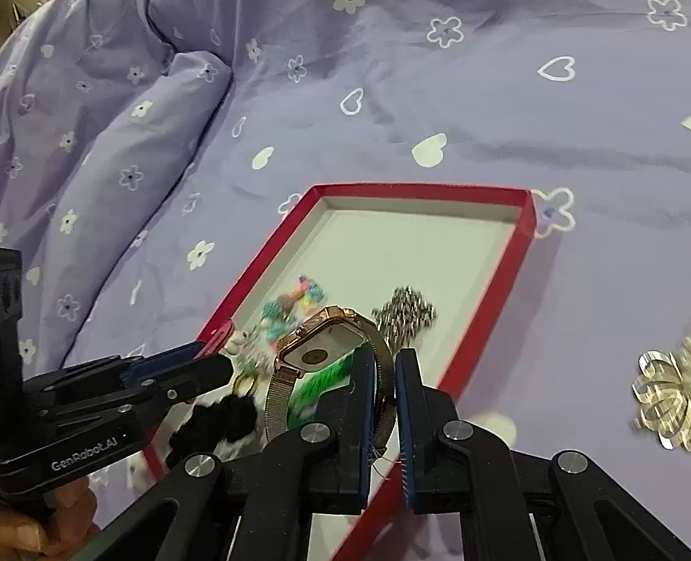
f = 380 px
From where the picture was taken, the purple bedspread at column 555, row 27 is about 10.3 inches away.
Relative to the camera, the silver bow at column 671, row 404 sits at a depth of 4.4 inches.
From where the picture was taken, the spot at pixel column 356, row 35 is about 15.6 inches away.
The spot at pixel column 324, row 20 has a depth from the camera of 16.1 inches.
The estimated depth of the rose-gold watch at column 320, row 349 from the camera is 5.7 inches.
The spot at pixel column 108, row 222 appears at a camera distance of 21.4 inches.
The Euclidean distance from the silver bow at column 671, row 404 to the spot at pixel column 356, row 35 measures 18.8 inches.
